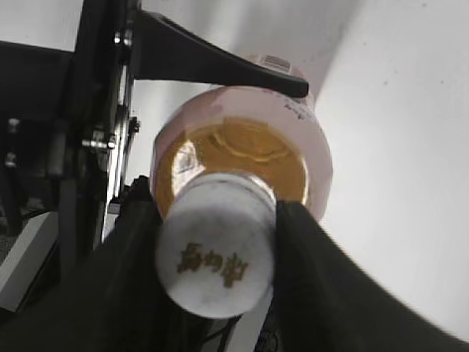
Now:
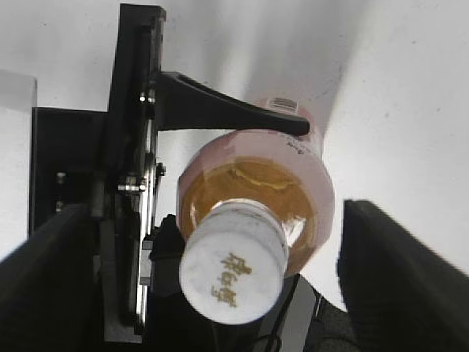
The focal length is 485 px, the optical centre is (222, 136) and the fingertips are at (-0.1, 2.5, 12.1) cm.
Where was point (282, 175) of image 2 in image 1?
[277, 142]
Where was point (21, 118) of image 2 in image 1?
out of view
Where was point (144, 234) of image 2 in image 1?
[111, 196]
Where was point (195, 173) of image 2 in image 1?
[175, 133]
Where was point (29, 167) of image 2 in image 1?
out of view
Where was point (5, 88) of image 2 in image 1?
out of view
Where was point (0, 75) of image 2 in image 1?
out of view
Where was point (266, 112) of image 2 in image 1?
[259, 68]
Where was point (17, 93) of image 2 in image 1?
out of view
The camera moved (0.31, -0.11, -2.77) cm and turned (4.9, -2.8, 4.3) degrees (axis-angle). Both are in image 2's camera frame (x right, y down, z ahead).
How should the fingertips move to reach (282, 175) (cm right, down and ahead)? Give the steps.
Match in image 1: (277, 142)
Lens distortion: small
Corrected for the turn = (277, 142) rotated by (-4.9, 2.8, -4.3) degrees = (303, 179)
Shift in x = 303 − 282 = 21 px
Pixels from centre = 303 − 222 = 81 px
Depth = (focal length × move right − pixels from centre × move ahead) ÷ shift = (485 × 0.31 − 81 × (-2.77)) ÷ 21 = (150.35 − (-224.37)) ÷ 21 = 374.72 ÷ 21 = 17.8 cm
Right of the camera = (x − centre x) × depth ÷ focal length = (282 − 222) × 17.8 ÷ 485 = 2.2 cm
Down from the camera = (y − centre y) × depth ÷ focal length = (175 − 136) × 17.8 ÷ 485 = 1.4 cm
From the fingertips = (right, down, depth) − fingertips = (2.2, 1.4, 17.8) − (-0.1, 2.5, 12.1) = (2.3, -1.1, 5.7) cm
Would closing now pinch that exact spot? no
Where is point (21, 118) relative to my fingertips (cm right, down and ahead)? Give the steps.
Match in image 1: out of view, so can't triangulate
Estimated depth ≈ 14.0 cm
Right of the camera = (x − centre x) × depth ÷ focal length = (21 − 222) × 14.0 ÷ 485 = -5.8 cm
Down from the camera = (y − centre y) × depth ÷ focal length = (118 − 136) × 14.0 ÷ 485 = -0.5 cm
From the fingertips = (right, down, depth) − fingertips = (-5.8, -0.5, 14.0) − (-0.1, 2.5, 12.1) = (-5.7, -3.0, 1.9) cm
Would closing now pinch that exact spot? no
